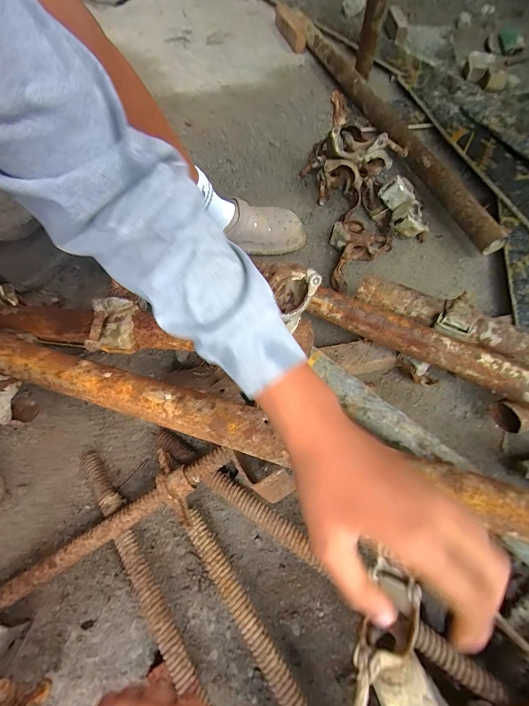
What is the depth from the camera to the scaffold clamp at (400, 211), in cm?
65.0
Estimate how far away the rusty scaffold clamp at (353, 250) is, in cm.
63.8
